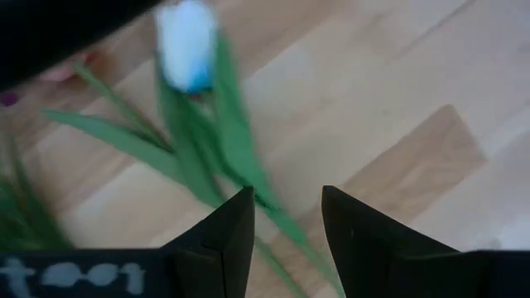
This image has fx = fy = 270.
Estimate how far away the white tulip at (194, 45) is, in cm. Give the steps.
Physical size ≈ 2.9 cm
Endpoints: (158, 48), (215, 44)
Size in pixels = √((215 − 158)² + (48 − 44)²) = 57 px
Distance from the camera = focal length × physical size ÷ size in pixels = 270 × 2.9 ÷ 57 = 13.7 cm
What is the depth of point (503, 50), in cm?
16.7
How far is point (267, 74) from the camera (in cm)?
16.1
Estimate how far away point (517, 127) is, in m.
0.170
